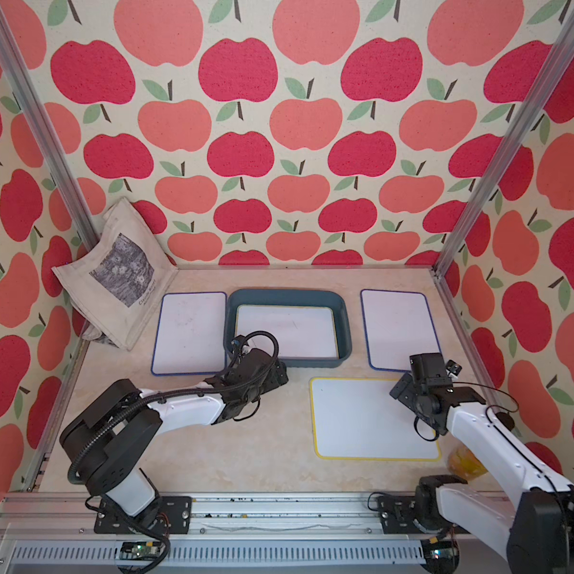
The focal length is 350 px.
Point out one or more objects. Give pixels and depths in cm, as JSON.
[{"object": "teal plastic storage box", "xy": [300, 297], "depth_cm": 106.8}, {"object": "beige printed canvas bag", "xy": [115, 289], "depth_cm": 104.1}]
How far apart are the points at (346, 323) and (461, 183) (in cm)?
53.5
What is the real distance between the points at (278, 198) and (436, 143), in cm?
45.2
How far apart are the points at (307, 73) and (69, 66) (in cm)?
55.1
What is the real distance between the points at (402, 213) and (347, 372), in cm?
53.9
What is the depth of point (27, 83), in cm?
80.6
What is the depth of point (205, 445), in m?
0.855
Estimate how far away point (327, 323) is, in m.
1.067
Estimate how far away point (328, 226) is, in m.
1.153
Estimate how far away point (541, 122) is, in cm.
84.1
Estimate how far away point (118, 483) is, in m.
0.469
